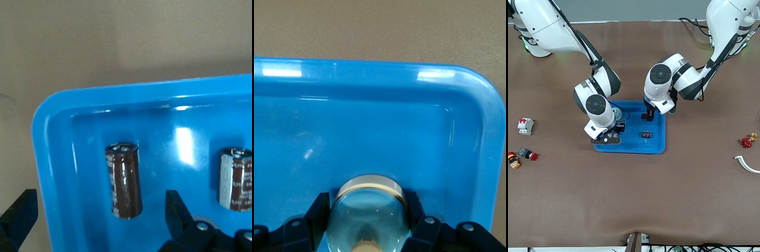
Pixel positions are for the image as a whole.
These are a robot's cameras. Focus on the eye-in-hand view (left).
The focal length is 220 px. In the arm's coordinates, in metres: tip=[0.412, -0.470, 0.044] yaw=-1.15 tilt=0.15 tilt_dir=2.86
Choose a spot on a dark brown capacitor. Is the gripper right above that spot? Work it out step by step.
Dark brown capacitor: at (124, 179)
Where the gripper would land: (109, 173)
Offset right in the picture ≈ 0.016 m
Offset up in the picture ≈ 0.008 m, after correcting for the viewing angle (in raw pixels, the point is below the landing spot)
Picture right, in the arm's axes = (cos(yaw), sin(yaw)) = (cos(-1.15), sin(-1.15)) = (0.408, -0.913)
Picture up, in the arm's axes = (-sin(yaw), cos(yaw)) = (0.913, 0.408)
Move = offset right × picture right + offset up × picture up = 0.016 × (0.408, -0.913) + 0.008 × (0.913, 0.408) = (0.014, -0.011) m
Target = tip + move = (0.412, -0.470) + (0.014, -0.011) = (0.426, -0.481) m
Distance to move = √(0.014² + (-0.011)²) = 0.018 m
Lined up (within 0.02 m)? 0.018 < 0.02, so yes
